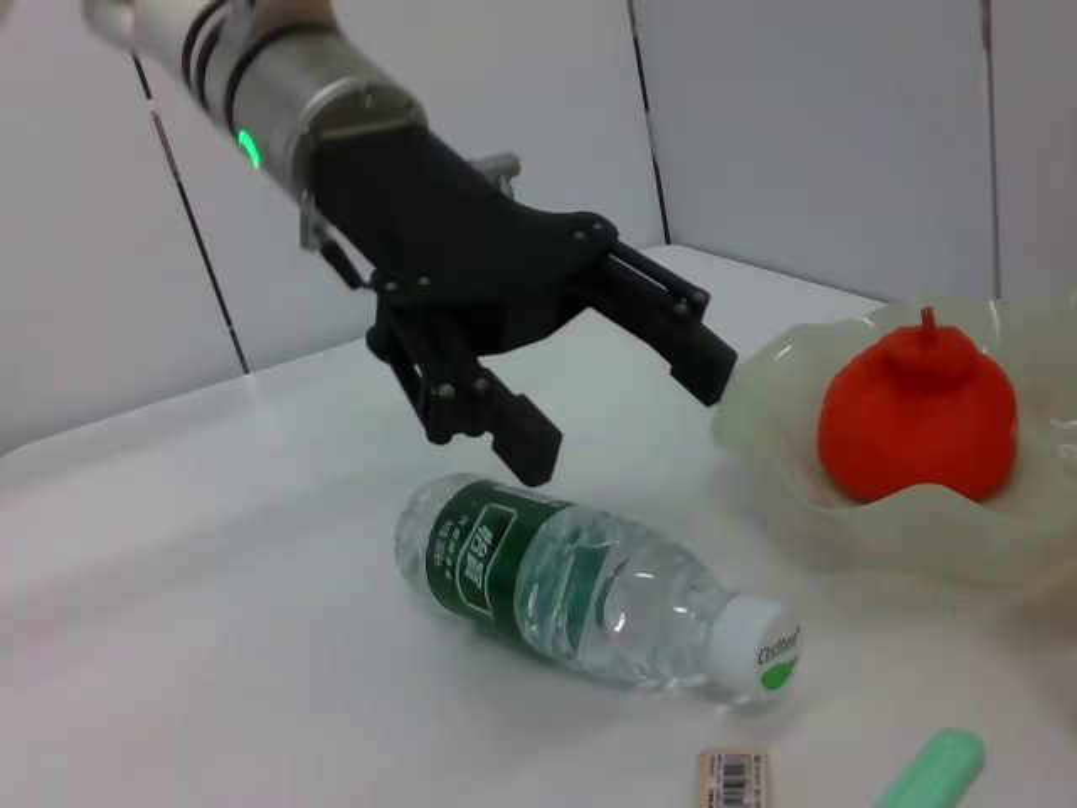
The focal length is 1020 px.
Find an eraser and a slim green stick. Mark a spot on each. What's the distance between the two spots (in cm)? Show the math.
Eraser: pixel (736, 783), depth ≈ 31.3 cm
Slim green stick: pixel (934, 776), depth ≈ 30.6 cm
Gap in the image plane ≈ 5.8 cm
Depth gap = 31.3 - 30.6 = 0.7 cm
Distance = sqrt(gap in the image plane^2 + depth gap^2) = sqrt(5.8^2 + 0.7^2) = 5.8 cm
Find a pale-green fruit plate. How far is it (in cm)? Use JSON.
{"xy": [791, 489], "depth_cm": 38.3}
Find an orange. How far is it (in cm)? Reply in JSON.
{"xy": [917, 413], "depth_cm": 43.5}
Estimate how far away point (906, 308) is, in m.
0.516
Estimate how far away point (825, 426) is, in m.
0.462
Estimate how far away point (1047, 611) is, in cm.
37.3
